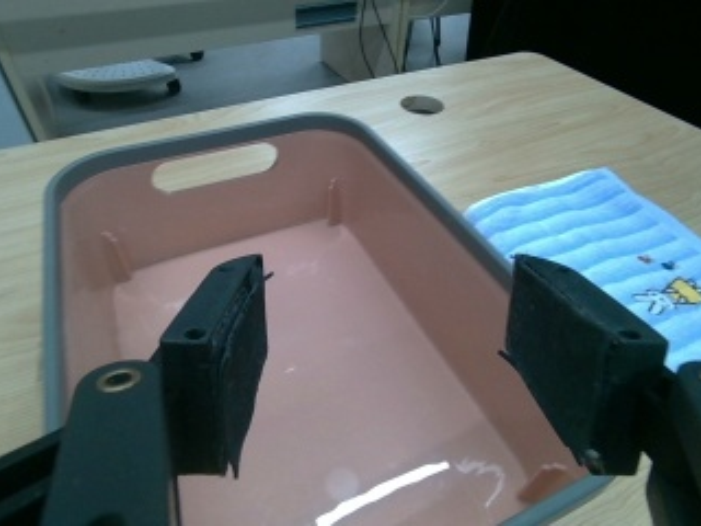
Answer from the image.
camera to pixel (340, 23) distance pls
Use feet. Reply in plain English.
I'd say 4.9 feet.
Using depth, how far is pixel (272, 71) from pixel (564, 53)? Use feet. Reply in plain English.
Roughly 4.0 feet.
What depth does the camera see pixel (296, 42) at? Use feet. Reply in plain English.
Close to 7.4 feet.
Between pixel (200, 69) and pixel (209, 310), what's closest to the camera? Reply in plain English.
Pixel (209, 310).
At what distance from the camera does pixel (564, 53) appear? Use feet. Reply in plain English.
3.9 feet or so.
